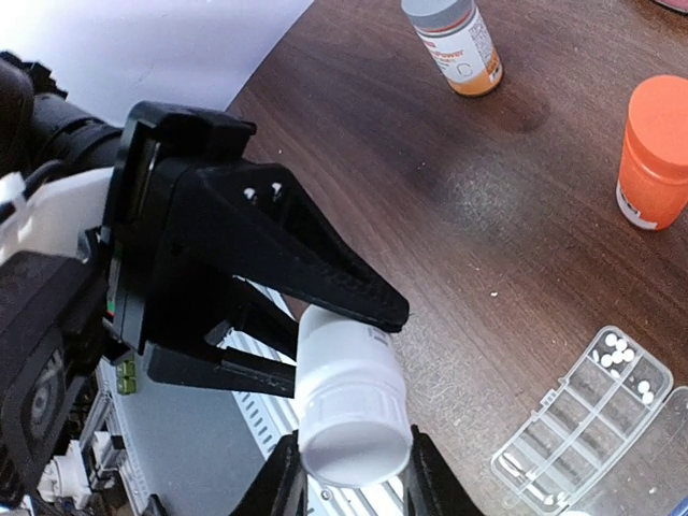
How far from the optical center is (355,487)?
83mm

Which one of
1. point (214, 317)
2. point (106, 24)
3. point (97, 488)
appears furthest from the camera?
point (97, 488)

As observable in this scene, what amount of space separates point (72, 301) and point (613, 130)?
32.7 centimetres

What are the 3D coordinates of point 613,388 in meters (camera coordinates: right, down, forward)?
(0.175, 0.088, 0.186)

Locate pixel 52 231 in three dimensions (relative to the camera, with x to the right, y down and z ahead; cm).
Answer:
(-8.0, -0.6, 7.6)

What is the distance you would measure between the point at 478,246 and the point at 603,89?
0.176 m

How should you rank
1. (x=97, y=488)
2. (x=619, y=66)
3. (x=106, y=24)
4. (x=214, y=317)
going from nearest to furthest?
(x=214, y=317)
(x=619, y=66)
(x=106, y=24)
(x=97, y=488)

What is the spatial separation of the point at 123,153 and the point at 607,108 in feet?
1.046

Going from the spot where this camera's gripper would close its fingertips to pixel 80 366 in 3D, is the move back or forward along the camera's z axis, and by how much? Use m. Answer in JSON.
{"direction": "back", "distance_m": 0.027}

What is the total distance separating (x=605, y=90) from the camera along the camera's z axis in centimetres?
22.8

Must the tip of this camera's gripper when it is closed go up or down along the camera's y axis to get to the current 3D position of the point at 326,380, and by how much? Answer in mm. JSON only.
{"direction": "up", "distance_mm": 22}

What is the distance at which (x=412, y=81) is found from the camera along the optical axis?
0.344m

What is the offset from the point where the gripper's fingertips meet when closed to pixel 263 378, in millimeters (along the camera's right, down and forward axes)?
(-31, -13, 25)

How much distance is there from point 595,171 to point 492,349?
6.14 inches

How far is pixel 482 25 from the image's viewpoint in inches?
9.09

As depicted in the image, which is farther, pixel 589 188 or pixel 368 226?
pixel 368 226

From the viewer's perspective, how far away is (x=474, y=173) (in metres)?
0.286

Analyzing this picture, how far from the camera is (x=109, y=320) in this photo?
111 mm

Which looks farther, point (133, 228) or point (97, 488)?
point (97, 488)

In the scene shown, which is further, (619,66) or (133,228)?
(619,66)

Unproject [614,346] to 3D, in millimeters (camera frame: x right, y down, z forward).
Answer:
(178, 61, 195)

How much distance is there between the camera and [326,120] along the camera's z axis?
40.3 cm

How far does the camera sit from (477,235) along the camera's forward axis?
0.898ft

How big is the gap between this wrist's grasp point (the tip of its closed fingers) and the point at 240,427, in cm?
33.8

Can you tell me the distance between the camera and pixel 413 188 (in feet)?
1.039

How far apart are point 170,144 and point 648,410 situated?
11.57 inches

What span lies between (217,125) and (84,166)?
5.8cm
